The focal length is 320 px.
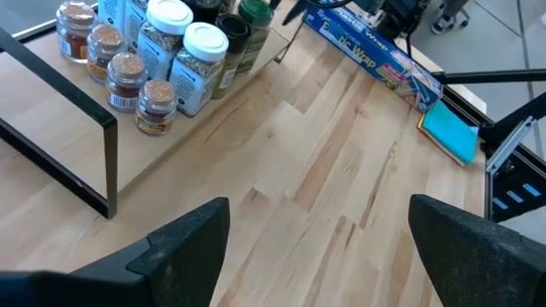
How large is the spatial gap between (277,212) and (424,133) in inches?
16.52

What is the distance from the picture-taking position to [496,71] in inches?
26.63

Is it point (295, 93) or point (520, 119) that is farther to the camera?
point (520, 119)

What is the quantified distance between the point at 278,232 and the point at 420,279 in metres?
0.240

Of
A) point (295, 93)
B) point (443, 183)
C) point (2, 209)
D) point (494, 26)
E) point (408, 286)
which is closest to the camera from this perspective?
point (2, 209)

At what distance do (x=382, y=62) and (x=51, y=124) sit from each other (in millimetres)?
615

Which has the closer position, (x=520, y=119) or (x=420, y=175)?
(x=420, y=175)

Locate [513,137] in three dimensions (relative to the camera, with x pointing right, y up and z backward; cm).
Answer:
(55.4, 3.8, -70.8)

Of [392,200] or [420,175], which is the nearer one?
[392,200]

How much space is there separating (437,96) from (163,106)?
0.589 m

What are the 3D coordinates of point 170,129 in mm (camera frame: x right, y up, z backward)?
(-120, 29, -385)

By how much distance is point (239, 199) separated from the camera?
42.7 centimetres

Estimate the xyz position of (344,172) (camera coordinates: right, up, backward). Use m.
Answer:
(0.119, -0.032, -0.530)

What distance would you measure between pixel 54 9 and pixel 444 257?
6.291 feet

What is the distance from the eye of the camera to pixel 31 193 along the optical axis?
33.7 cm

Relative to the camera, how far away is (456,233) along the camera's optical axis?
0.077m

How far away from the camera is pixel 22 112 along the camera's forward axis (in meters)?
0.331

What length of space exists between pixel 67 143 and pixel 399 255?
0.463 metres

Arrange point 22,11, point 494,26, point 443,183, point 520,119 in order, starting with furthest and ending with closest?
point 494,26
point 22,11
point 520,119
point 443,183

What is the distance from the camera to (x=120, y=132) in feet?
1.181

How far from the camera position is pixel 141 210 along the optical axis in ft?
1.219

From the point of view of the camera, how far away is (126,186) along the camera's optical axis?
0.339 m

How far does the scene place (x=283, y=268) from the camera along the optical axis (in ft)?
1.317
